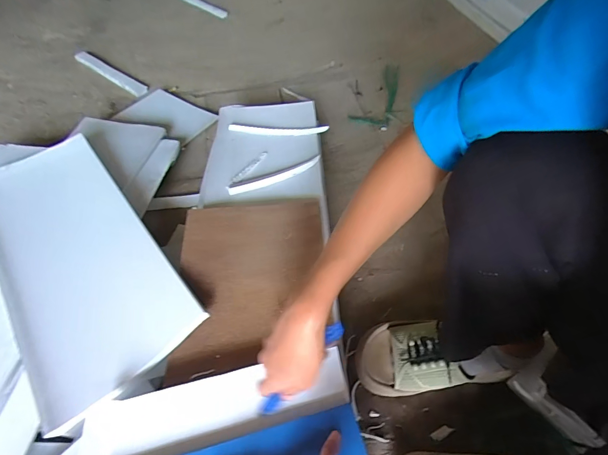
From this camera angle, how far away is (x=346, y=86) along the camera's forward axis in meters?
1.021

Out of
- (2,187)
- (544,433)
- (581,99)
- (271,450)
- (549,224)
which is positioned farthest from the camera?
(2,187)

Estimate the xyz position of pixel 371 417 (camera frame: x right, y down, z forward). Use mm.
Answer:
(95, 270, 503)

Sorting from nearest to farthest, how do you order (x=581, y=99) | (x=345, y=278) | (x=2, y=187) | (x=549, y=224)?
(x=581, y=99) → (x=549, y=224) → (x=345, y=278) → (x=2, y=187)

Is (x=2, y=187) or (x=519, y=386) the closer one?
(x=519, y=386)

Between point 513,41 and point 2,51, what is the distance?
138.5 cm

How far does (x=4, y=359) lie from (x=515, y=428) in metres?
0.724

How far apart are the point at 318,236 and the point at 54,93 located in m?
0.878

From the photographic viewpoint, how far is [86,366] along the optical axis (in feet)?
1.522

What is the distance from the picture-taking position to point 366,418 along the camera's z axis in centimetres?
50.3

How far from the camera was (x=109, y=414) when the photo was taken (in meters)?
0.426

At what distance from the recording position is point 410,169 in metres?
0.319

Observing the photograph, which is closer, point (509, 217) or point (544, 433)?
point (509, 217)

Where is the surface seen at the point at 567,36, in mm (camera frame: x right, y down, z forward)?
(145, -105, 196)

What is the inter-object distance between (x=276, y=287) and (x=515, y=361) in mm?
330

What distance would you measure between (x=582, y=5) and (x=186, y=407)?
49.5 centimetres

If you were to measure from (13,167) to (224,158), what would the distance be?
1.306ft

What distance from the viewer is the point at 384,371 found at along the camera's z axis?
1.689ft

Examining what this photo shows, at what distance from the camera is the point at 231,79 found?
102.4 centimetres

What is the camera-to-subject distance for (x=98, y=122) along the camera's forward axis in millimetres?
776

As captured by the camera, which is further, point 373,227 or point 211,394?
point 211,394

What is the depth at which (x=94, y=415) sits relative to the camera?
441 millimetres

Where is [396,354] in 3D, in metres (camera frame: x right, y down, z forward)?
(0.132, 0.183, 0.510)
